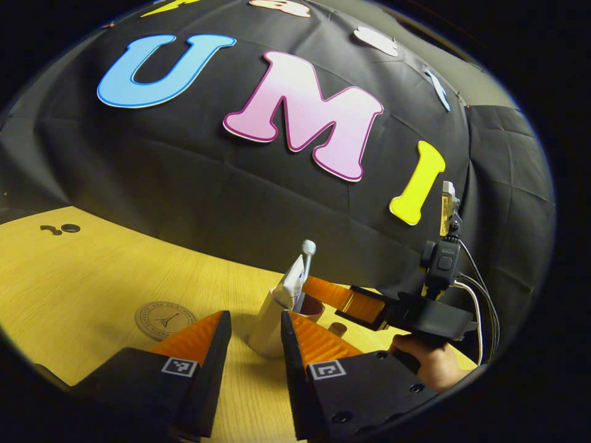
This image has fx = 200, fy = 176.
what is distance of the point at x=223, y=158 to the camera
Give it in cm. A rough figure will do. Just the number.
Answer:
38
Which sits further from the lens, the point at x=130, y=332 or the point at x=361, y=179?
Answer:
point at x=361, y=179
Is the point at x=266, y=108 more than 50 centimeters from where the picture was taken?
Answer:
No.
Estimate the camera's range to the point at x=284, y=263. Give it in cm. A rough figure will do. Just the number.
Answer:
55
